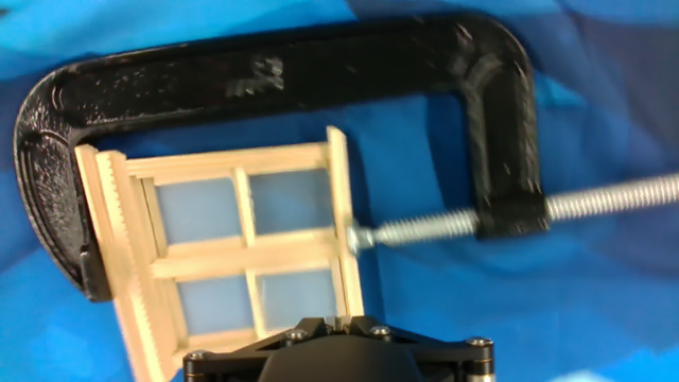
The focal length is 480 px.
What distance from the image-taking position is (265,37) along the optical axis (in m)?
0.270

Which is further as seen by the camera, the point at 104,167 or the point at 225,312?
the point at 225,312

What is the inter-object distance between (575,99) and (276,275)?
0.211m

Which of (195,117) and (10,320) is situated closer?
(195,117)

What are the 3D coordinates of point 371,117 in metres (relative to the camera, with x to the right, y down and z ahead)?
(0.017, -0.048, 0.286)

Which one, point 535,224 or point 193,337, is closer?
point 535,224

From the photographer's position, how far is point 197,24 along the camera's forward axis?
274 millimetres

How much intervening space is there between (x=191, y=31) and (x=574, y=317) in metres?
0.296

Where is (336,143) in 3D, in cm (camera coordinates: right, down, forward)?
(-0.4, -3.1, 27.7)

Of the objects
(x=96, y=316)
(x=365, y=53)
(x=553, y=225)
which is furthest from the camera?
(x=96, y=316)

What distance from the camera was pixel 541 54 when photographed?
276mm

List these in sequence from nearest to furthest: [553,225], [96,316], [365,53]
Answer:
1. [365,53]
2. [553,225]
3. [96,316]

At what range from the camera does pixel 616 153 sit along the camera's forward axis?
0.289m

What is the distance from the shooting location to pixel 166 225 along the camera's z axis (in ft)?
0.987

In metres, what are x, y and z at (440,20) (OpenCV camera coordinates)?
(0.053, -0.098, 0.265)

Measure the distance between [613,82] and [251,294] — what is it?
254 millimetres

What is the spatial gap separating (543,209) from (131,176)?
0.239 metres

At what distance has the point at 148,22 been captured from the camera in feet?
0.897

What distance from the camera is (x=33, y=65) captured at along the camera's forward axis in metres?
0.279

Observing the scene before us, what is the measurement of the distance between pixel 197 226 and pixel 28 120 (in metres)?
0.112

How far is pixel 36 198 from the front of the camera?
28.1 centimetres

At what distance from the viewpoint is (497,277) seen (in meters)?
0.307

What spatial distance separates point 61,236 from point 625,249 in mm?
344
